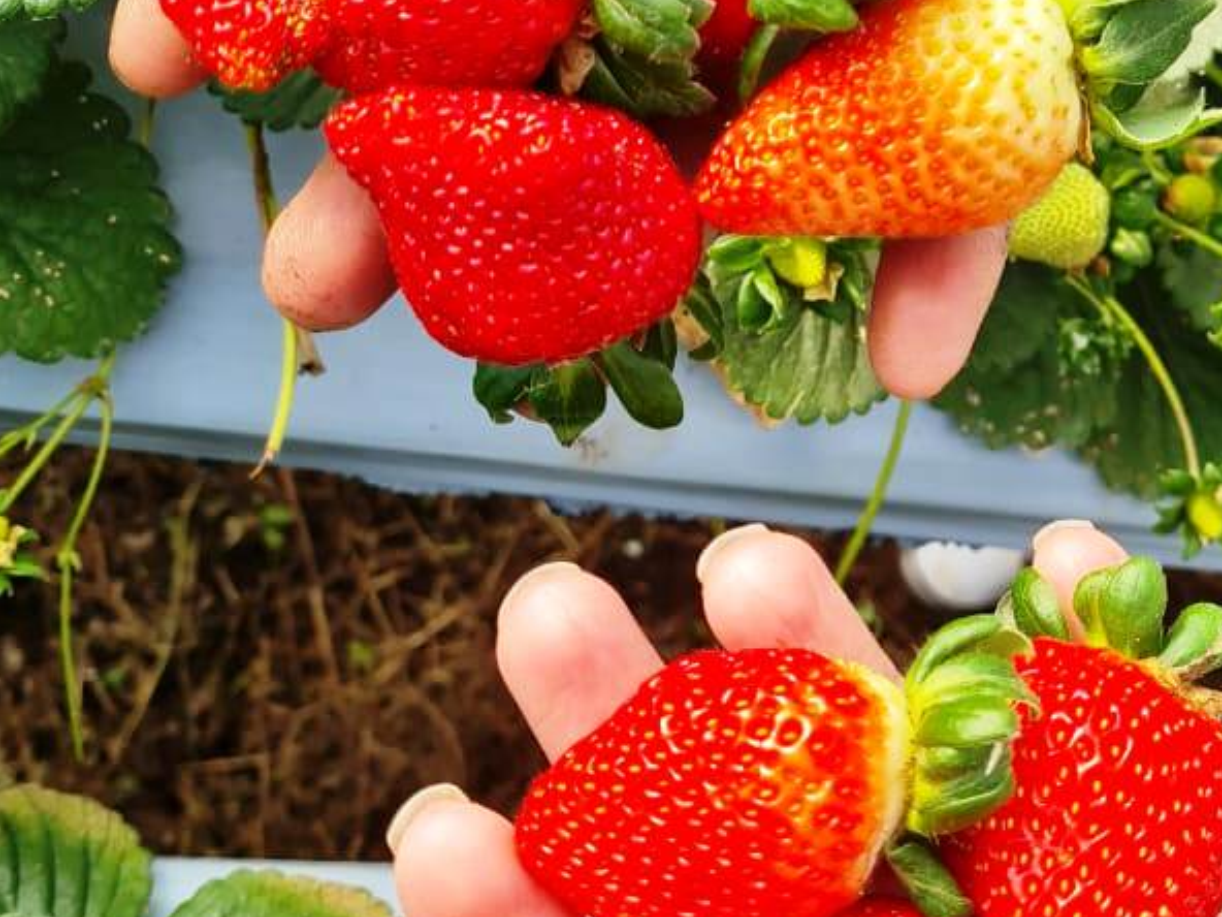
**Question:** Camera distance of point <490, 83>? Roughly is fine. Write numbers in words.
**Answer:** Three hundred seventy-one millimetres.

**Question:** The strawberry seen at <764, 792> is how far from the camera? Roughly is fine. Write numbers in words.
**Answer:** Three hundred sixty-two millimetres.

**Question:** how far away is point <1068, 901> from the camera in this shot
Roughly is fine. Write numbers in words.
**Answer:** Three hundred sixty-seven millimetres.

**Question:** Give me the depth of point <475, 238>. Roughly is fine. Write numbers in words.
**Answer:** Three hundred sixty-five millimetres.

